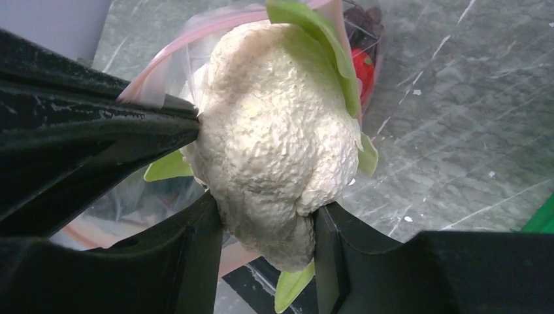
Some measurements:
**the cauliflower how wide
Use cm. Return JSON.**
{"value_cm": 6.8}

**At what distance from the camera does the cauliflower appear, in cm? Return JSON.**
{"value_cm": 9.9}

